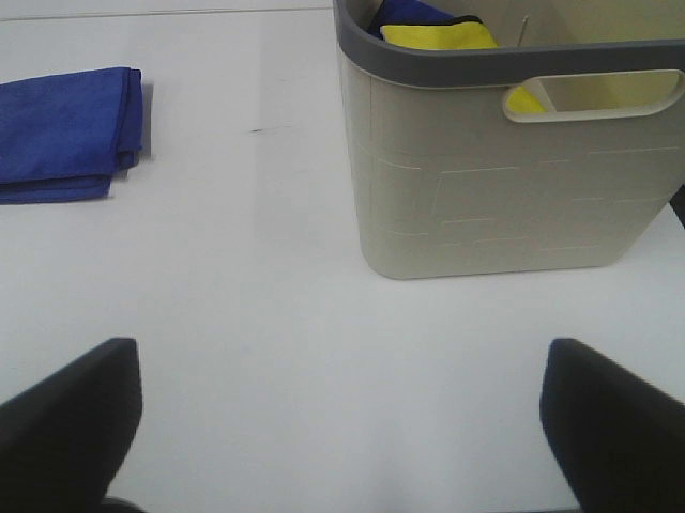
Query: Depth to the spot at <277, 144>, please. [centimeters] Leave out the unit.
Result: 53.9
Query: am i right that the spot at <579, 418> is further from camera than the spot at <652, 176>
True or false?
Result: False
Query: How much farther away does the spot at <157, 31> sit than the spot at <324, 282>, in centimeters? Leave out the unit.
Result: 23.3
